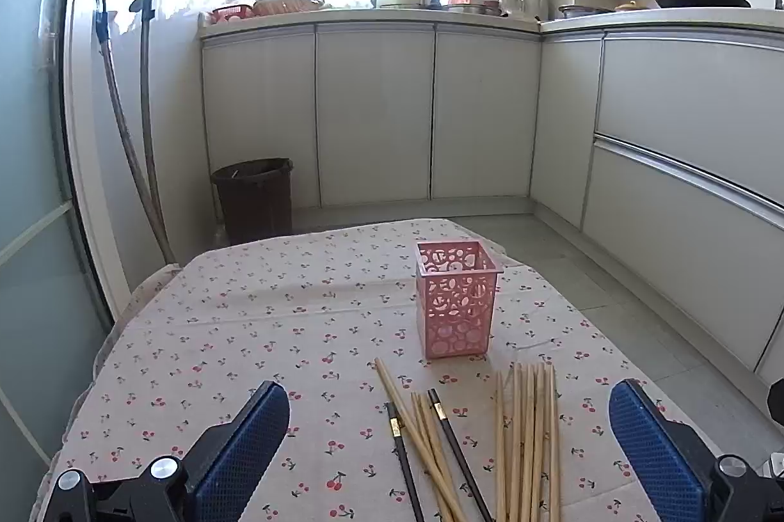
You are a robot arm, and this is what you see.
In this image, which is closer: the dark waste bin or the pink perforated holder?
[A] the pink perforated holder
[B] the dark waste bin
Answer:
[A] the pink perforated holder
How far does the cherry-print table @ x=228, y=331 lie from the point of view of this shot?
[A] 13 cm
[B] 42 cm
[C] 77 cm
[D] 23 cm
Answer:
[B] 42 cm
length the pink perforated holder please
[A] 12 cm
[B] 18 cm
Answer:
[A] 12 cm
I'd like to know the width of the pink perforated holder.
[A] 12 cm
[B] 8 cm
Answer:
[B] 8 cm
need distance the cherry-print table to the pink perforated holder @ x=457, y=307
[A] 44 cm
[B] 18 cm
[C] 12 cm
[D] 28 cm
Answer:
[D] 28 cm
